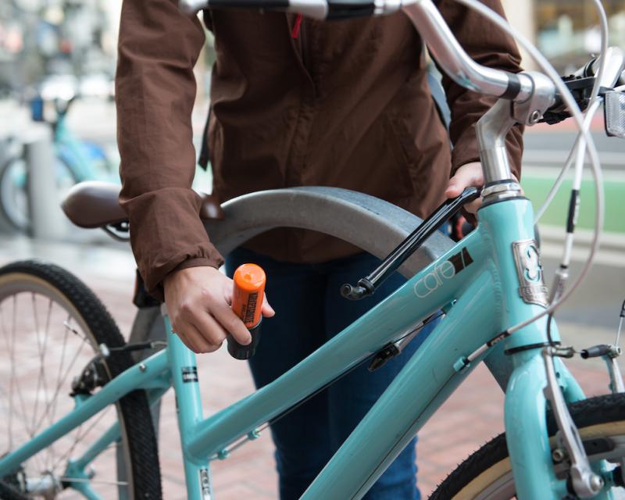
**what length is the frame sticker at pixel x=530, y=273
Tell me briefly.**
Roughly 0.08 m at its longest.

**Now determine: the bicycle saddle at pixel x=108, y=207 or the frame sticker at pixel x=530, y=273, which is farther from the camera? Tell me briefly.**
The bicycle saddle, I'd say.

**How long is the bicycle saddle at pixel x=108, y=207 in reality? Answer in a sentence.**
My estimate is 0.26 m.

